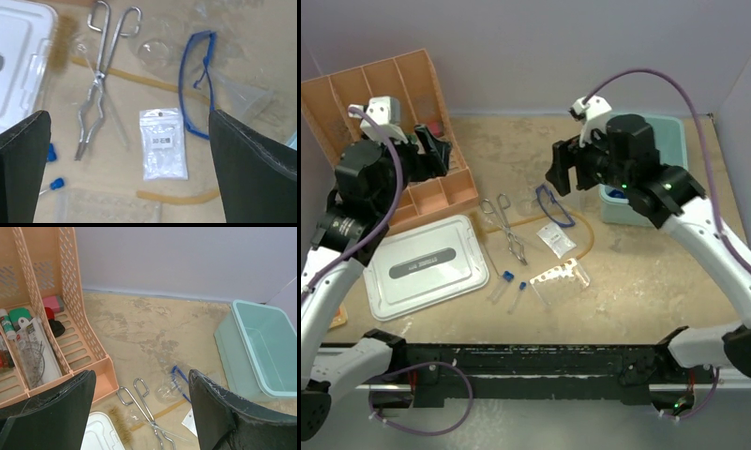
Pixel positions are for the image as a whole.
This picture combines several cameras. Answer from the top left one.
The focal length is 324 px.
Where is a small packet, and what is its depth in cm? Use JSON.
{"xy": [163, 143], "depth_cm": 43.5}
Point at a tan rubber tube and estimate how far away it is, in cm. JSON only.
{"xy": [179, 200], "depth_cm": 42.0}
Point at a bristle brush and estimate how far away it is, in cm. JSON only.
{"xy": [64, 42], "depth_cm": 48.9}
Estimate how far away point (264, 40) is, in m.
0.45
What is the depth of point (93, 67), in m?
0.47
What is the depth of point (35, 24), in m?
0.49
